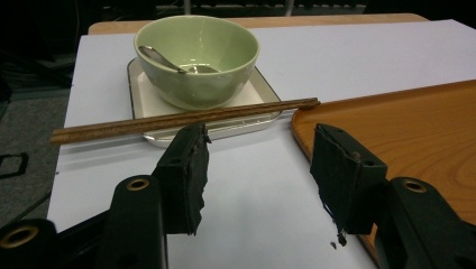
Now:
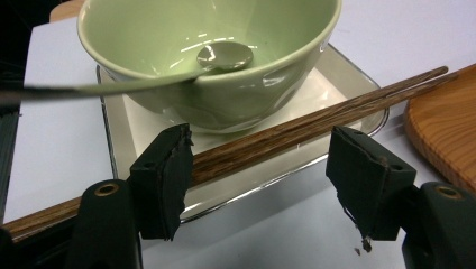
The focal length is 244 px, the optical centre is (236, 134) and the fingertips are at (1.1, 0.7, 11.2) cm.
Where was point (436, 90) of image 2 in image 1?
[313, 110]
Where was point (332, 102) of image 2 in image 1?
[253, 102]
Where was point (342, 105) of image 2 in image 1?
[257, 105]
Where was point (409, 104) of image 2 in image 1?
[295, 114]
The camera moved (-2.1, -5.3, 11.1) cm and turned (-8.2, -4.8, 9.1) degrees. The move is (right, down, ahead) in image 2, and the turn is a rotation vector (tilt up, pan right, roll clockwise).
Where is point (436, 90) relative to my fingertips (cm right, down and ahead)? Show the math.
Same point in image 1: (313, 110)
Lens distortion: small
Corrected for the turn = (313, 110) rotated by (8.2, 4.8, -9.1) degrees = (331, 58)
Disparity in x = 331 - 436 = -105 px
Pixels from centre = 331 - 236 = 95 px
Depth = (focal length * move right - pixels from centre * move ahead) / disparity = (244 * (-2.1) - 95 * 11.1) / (-105) = (-512.4 - 1054.5) / (-105) = -1566.9 / (-105) = 14.9 cm
Right of the camera = (x - centre x) * depth / focal length = (436 - 236) * 14.9 / 244 = 12.2 cm
Down from the camera = (y - centre y) * depth / focal length = (90 - 134) * 14.9 / 244 = -2.7 cm
From the fingertips = (right, down, depth) - fingertips = (12.2, -2.7, 14.9) - (1.1, 0.7, 11.2) = (11.1, -3.4, 3.7) cm
Between the fingers? no
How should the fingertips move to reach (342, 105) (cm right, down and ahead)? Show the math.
Same point in image 1: (257, 105)
Lens distortion: small
Corrected for the turn = (257, 105) rotated by (8.2, 4.8, -9.1) degrees = (271, 64)
Disparity in x = 271 - 342 = -71 px
Pixels from centre = 271 - 236 = 35 px
Depth = (focal length * move right - pixels from centre * move ahead) / disparity = (244 * (-2.1) - 35 * 11.1) / (-71) = (-512.4 - 388.5) / (-71) = -900.9 / (-71) = 12.7 cm
Right of the camera = (x - centre x) * depth / focal length = (342 - 236) * 12.7 / 244 = 5.5 cm
Down from the camera = (y - centre y) * depth / focal length = (105 - 134) * 12.7 / 244 = -1.5 cm
From the fingertips = (right, down, depth) - fingertips = (5.5, -1.5, 12.7) - (1.1, 0.7, 11.2) = (4.4, -2.2, 1.5) cm
Between the fingers? no
